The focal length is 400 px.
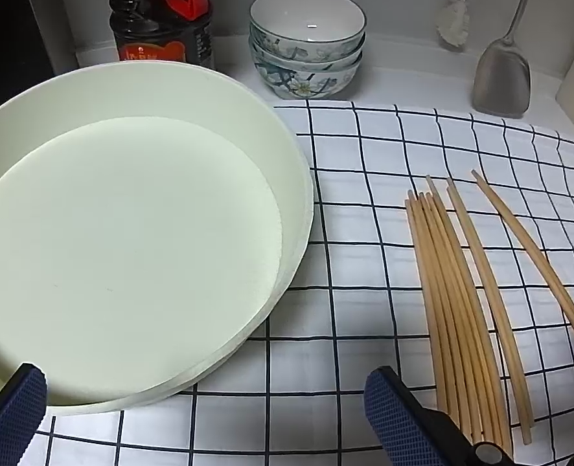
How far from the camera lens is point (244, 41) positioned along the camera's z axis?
0.423 meters

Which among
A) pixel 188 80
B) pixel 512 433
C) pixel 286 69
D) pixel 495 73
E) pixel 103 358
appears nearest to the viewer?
pixel 103 358

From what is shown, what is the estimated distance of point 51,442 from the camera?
0.640 ft

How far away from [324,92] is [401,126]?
8.4cm

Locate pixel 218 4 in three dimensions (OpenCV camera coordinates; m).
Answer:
(-0.065, -0.260, 0.393)

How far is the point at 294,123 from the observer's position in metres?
0.372

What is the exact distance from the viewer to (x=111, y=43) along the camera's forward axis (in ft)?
1.322

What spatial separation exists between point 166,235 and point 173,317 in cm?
6.3

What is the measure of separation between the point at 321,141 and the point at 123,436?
296 millimetres

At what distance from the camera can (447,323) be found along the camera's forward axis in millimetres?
282

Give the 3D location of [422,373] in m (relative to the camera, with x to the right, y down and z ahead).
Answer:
(0.100, 0.096, 0.260)

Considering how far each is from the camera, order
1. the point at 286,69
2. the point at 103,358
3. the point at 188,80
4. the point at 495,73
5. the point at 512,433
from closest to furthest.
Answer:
the point at 103,358 → the point at 512,433 → the point at 188,80 → the point at 286,69 → the point at 495,73

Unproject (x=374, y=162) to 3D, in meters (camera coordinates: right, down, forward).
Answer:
(0.083, -0.066, 0.367)

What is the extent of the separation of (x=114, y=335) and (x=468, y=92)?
506 millimetres

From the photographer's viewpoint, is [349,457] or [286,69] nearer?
[349,457]

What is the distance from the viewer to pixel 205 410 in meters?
0.228

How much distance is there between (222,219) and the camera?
286 millimetres

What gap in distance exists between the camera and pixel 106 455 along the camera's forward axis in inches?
7.85

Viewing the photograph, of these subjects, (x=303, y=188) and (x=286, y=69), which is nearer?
(x=303, y=188)

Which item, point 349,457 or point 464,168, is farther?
point 464,168

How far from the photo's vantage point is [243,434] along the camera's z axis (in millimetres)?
222

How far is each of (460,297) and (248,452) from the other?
7.78 inches

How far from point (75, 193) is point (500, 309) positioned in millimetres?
359
